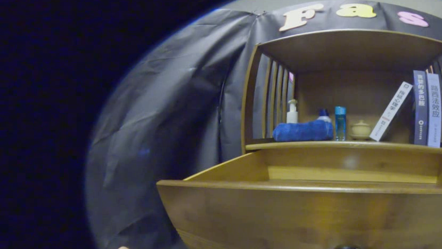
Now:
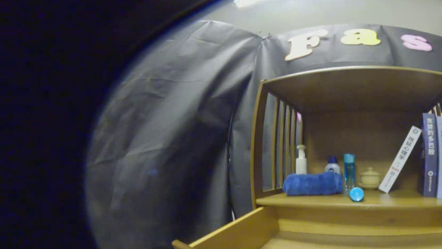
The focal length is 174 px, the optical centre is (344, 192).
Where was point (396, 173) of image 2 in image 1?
[387, 122]
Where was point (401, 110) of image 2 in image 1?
[393, 70]
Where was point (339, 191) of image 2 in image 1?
[329, 137]
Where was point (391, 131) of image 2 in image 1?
[382, 90]
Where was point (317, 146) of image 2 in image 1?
[308, 103]
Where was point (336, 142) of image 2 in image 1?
[328, 98]
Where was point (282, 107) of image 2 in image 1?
[275, 67]
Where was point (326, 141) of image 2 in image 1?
[318, 97]
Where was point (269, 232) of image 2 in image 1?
[259, 179]
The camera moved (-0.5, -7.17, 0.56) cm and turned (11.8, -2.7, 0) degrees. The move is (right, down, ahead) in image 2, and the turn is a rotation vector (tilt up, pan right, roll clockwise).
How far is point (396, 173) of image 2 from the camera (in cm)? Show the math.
Match in image 1: (387, 122)
Lens distortion: too large to triangulate
Depth by eye: about 50.9 cm
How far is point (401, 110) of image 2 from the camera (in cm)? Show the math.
Match in image 1: (393, 70)
Lens distortion: too large to triangulate
Depth by eye: about 60.7 cm
